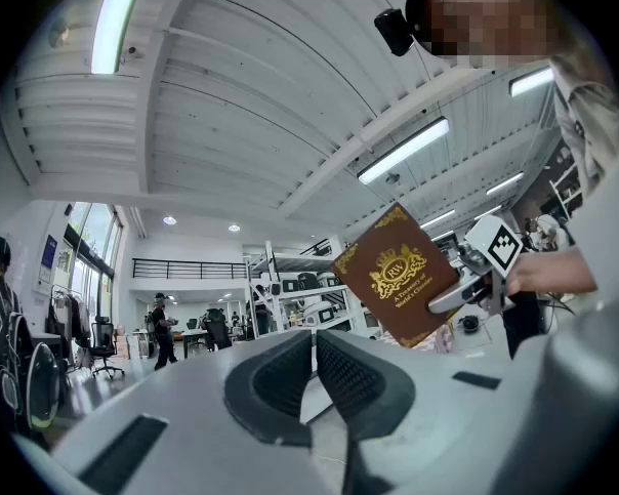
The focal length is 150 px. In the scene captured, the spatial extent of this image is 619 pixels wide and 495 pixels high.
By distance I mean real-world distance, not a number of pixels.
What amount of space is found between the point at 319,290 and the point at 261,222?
4.750ft

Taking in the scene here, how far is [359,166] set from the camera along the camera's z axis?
1976 mm

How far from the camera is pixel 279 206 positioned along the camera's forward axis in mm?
2568

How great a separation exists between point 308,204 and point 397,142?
1661mm

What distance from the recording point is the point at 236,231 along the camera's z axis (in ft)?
24.074

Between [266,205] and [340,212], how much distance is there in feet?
4.992

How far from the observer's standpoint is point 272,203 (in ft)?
8.012

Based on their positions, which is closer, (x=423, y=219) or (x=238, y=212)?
(x=238, y=212)

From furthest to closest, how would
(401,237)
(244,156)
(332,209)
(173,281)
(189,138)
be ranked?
(173,281)
(332,209)
(244,156)
(189,138)
(401,237)

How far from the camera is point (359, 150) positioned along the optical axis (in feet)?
5.028

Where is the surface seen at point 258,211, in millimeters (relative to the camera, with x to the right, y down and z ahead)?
(-787, -559, 2302)

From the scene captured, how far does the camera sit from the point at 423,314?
8.80 inches

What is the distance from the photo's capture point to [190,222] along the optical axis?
231.73 inches

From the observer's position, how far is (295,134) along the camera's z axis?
141.8 centimetres

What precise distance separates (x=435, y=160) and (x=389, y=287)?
302.4cm

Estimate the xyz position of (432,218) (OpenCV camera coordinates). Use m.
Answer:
(3.782, -0.900, 3.943)

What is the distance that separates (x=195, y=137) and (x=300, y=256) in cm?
171.3

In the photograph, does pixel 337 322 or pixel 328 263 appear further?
pixel 328 263

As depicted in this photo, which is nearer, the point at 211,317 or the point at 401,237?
the point at 401,237

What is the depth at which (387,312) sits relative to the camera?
247 mm

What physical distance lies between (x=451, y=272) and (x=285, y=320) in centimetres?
151.8

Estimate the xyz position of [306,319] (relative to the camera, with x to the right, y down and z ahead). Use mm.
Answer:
(-33, 895, 1809)

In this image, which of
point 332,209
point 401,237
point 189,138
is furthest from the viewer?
point 332,209
